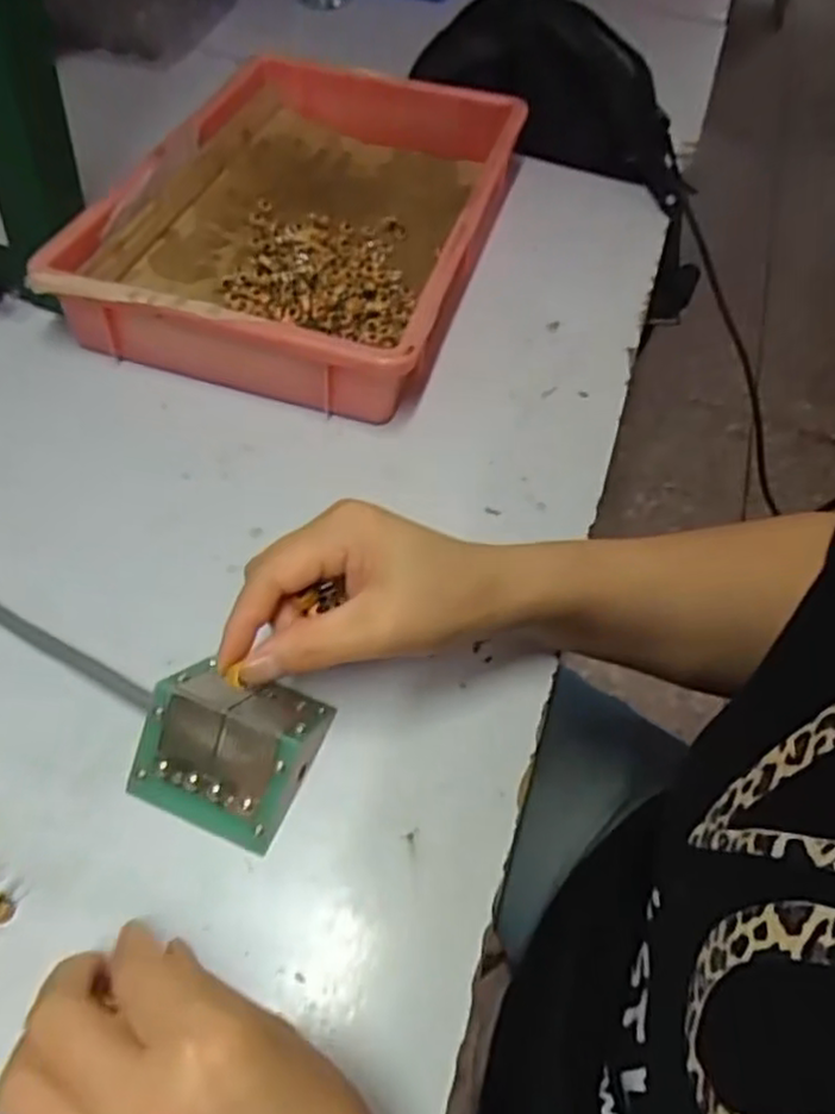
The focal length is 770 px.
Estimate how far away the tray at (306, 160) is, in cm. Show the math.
Edge pixels: (36, 253), (437, 358)
Actual span ≈ 30.7 cm
Span in the image = √((437 − 36)² + (358 − 253)²) = 415 px
Depth = focal length × actual span ÷ span in the image = 770 × 30.7 ÷ 415 = 57.0 cm
